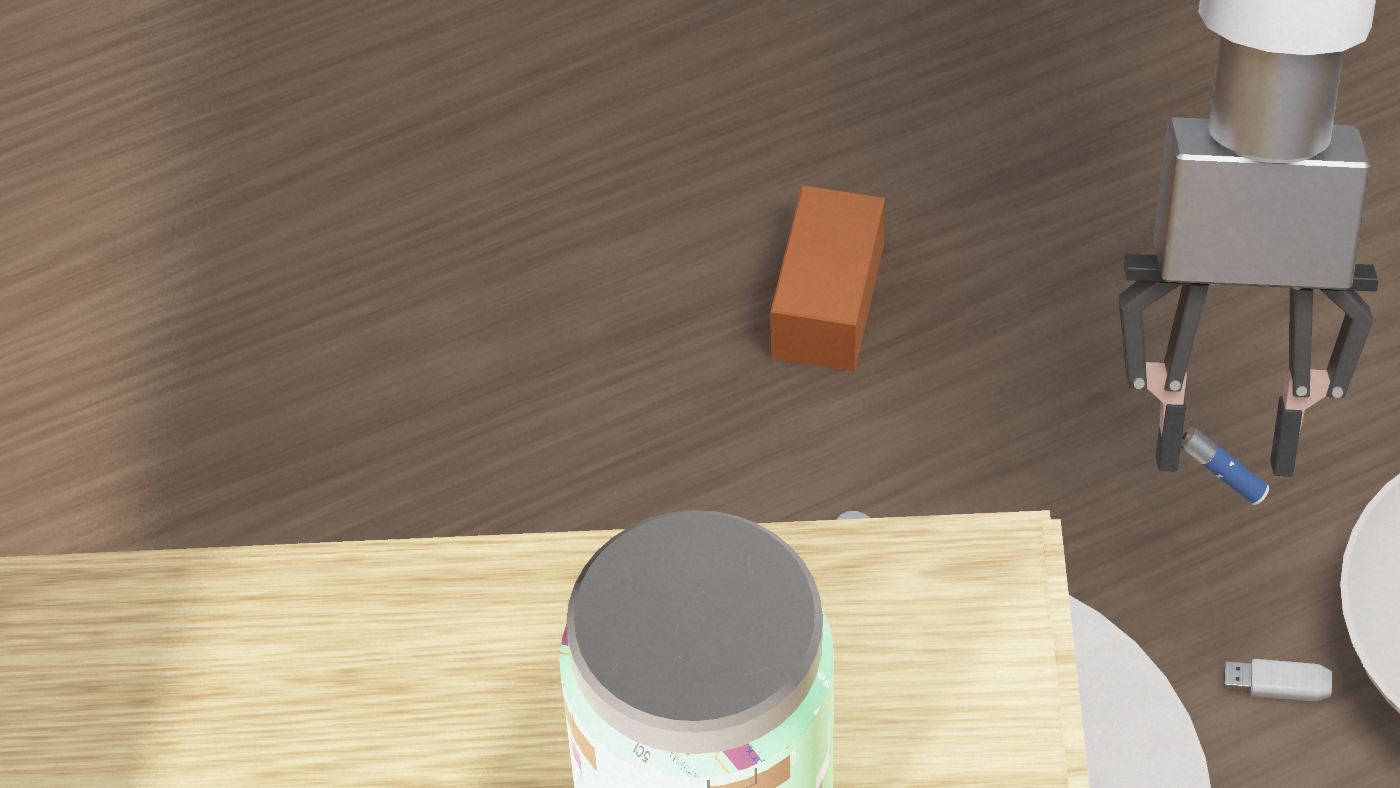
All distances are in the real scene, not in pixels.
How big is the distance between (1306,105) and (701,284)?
1.372 feet

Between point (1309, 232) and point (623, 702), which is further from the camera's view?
point (1309, 232)

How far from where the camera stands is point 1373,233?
1741 millimetres

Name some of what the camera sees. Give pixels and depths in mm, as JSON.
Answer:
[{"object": "battery", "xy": [1224, 466], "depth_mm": 1499}, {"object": "USB stick", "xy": [1279, 679], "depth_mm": 1593}]

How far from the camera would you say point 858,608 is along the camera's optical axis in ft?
3.345

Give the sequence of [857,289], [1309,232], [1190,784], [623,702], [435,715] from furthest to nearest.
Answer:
[857,289], [1190,784], [1309,232], [435,715], [623,702]

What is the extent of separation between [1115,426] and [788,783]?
82.0 centimetres

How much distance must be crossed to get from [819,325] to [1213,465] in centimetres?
24.8

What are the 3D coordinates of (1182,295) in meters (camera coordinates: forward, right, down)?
(1.467, 0.200, -0.041)

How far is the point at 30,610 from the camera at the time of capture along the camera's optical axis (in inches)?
40.43

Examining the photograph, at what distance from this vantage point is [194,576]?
103.2cm

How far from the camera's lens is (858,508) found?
1.660 metres

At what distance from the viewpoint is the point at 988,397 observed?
169.3 centimetres

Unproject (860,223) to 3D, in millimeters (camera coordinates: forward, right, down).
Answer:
(1703, 77, -82)

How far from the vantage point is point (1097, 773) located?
5.158 ft

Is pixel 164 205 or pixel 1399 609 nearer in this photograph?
pixel 1399 609

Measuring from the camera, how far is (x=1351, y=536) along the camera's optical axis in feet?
5.220

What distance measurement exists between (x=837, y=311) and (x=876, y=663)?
67.5 cm
